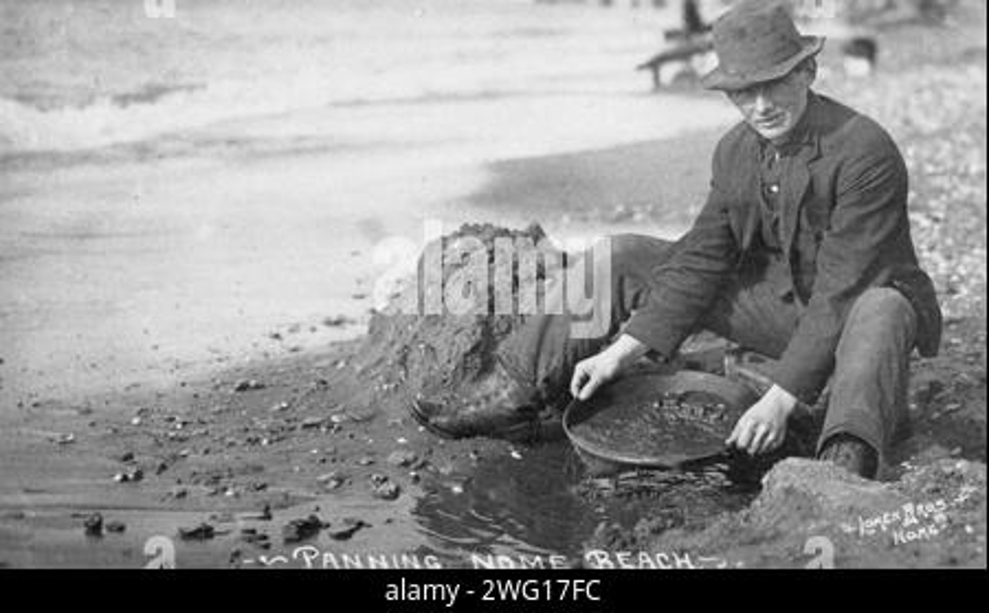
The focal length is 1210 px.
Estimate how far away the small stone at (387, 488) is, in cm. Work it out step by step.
Endpoints: (372, 489), (401, 489)
Physical span ≈ 10.0 cm
Span in pixels = 401 − 372 = 29 px
Distance = focal length × physical span / span in pixels = 1210 × 10.0 / 29 = 417.2 cm
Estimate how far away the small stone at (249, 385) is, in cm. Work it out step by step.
Endpoints: (233, 389), (264, 383)
Physical span ≈ 13.5 cm
Span in pixels = √((264 − 233)² + (389 − 383)²) = 32 px
Distance = focal length × physical span / span in pixels = 1210 × 13.5 / 32 = 510.5 cm
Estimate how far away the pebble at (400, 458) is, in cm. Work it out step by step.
Endpoints: (386, 458), (418, 458)
Physical span ≈ 11.7 cm
Span in pixels = 418 − 386 = 32 px
Distance = focal length × physical span / span in pixels = 1210 × 11.7 / 32 = 442.4 cm
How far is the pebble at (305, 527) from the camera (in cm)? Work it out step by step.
Endpoints: (281, 536), (323, 522)
Physical span ≈ 14.1 cm
Span in pixels = √((323 − 281)² + (536 − 522)²) = 44 px
Distance = focal length × physical span / span in pixels = 1210 × 14.1 / 44 = 387.8 cm
